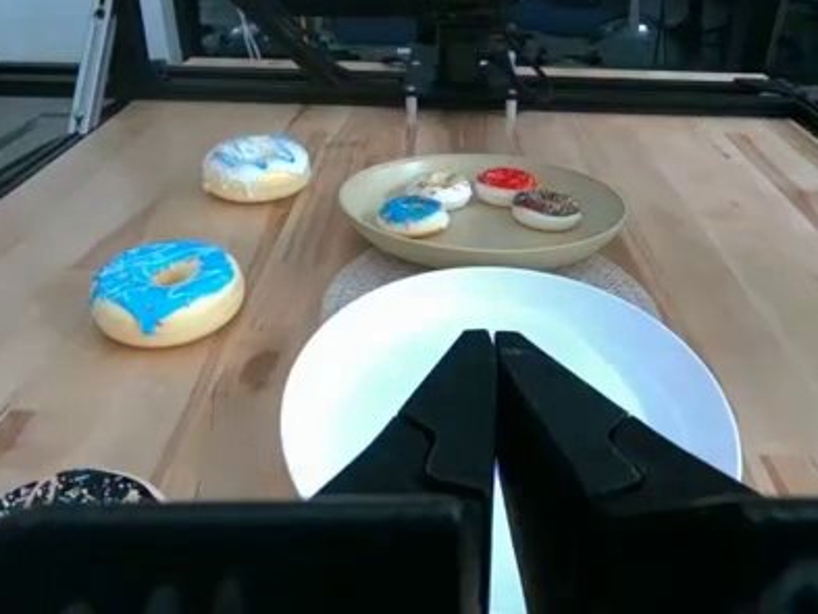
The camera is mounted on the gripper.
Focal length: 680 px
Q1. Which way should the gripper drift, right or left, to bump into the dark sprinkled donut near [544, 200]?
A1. right

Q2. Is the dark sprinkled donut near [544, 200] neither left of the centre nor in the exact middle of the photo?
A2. yes

